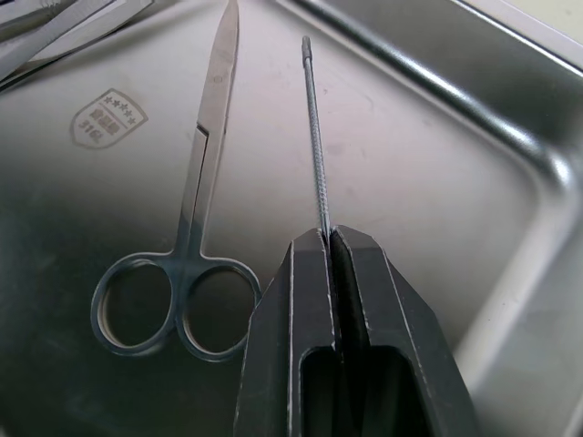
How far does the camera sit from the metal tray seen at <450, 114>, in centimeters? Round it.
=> 13 centimeters
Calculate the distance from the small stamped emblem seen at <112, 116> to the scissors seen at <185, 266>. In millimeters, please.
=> 66 millimeters
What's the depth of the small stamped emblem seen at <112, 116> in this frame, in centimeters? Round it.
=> 13 centimeters
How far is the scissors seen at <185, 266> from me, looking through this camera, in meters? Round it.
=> 0.10 meters
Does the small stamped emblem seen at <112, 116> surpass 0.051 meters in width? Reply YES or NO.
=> NO
